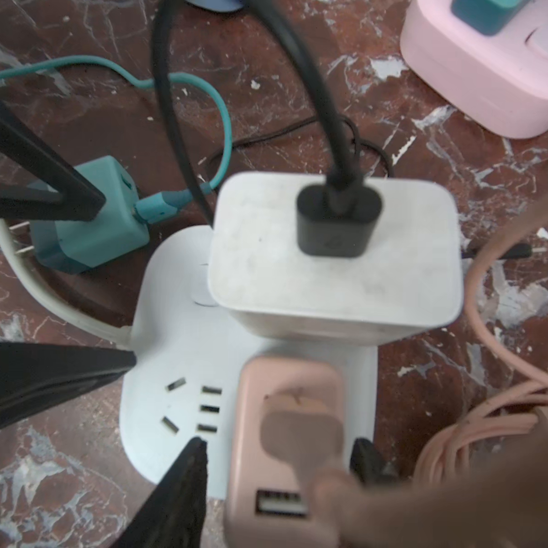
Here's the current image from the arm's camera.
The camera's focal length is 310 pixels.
[request] Sliding the loose teal plug at 86,238 straight sideways out of the frame, which way is the longer trip, left or right?
[reply] right
[request] If a gripper meant to grasp the leftmost of the white socket at 175,293 or the white plug at 332,291 in the image slipped onto the other one, which did it end up grasping?
[reply] the white plug
[request] Cropping slivers off the image's upper edge, which object is lost sooner, the pink socket at 513,71 or the white socket at 175,293?
[reply] the pink socket
[request] Would a hand coming straight in from the right edge of the frame pass the pink socket at 513,71's horizontal position before reaching the white plug at 332,291's?
[reply] yes
[request] Which of the pink socket at 513,71 or the loose teal plug at 86,238 survives longer if the picture is cropped upward from its bottom?
[reply] the pink socket
[request] If the arm carries something sideways from the white socket at 175,293 to the loose teal plug at 86,238, which direction does it move across the picture, right or left?
[reply] left
